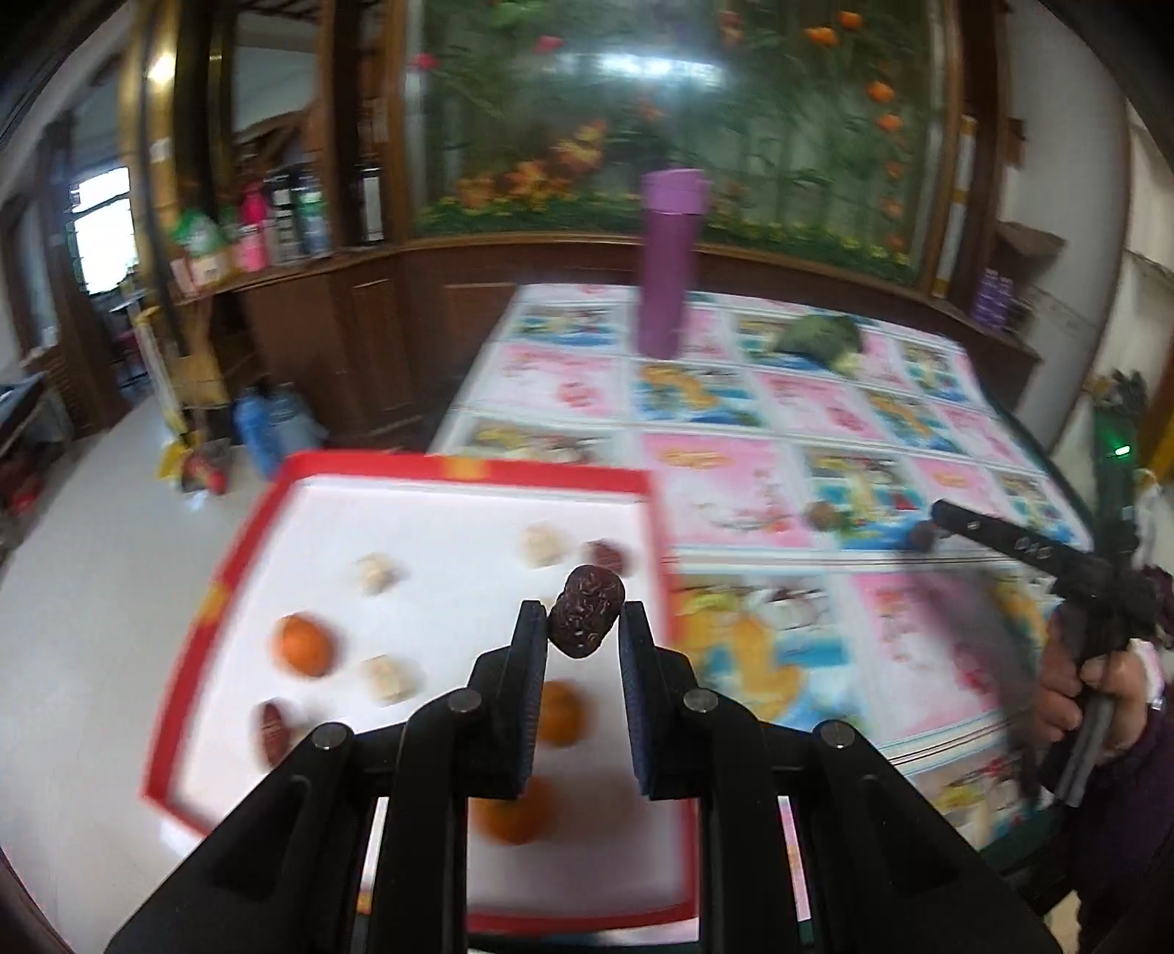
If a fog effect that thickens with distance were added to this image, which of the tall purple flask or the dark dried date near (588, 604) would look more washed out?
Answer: The tall purple flask.
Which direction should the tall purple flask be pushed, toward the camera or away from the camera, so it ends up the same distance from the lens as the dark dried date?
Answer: Toward the camera.
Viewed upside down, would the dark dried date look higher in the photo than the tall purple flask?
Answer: Yes.
